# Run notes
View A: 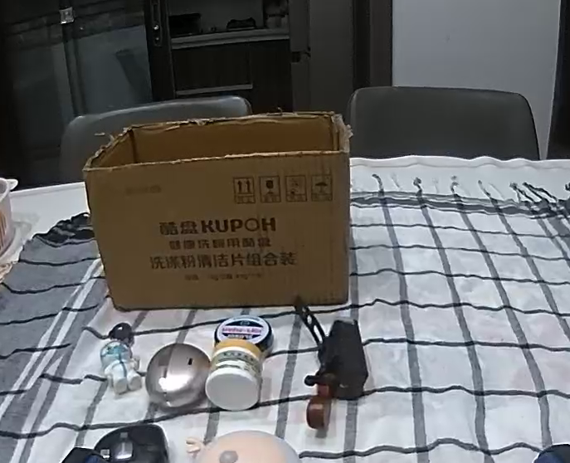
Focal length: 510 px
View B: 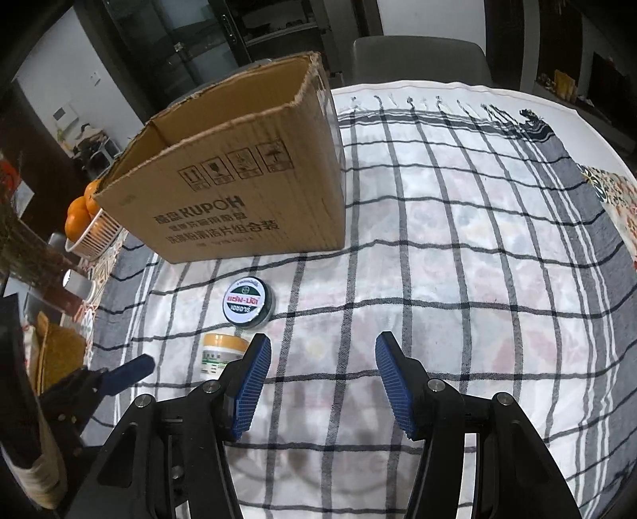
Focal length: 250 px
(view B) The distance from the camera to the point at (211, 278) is 255 millimeters.
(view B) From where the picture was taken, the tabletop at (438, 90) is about 361 millimeters away.
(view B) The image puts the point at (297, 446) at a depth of 159 millimeters.
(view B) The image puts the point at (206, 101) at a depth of 208 millimeters.
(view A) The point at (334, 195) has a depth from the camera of 418 millimeters.
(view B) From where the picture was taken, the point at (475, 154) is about 253 millimeters away.
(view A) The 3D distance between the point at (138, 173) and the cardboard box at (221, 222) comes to 83 millimeters.
